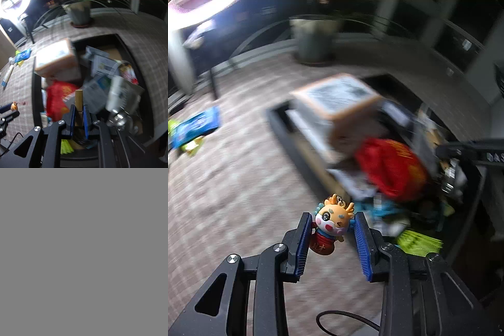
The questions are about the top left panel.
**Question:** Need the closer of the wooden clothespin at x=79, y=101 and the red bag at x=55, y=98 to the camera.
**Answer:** Closer: the wooden clothespin

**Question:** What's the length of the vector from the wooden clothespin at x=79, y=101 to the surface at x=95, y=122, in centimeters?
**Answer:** ~4.8 centimeters

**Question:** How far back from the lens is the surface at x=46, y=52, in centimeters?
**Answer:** Roughly 19.0 centimeters.

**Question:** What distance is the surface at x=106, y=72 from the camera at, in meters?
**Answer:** Depth: 0.177 meters.

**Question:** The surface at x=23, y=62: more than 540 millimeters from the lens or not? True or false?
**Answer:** false

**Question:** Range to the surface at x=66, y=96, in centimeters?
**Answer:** That's 16.3 centimeters.

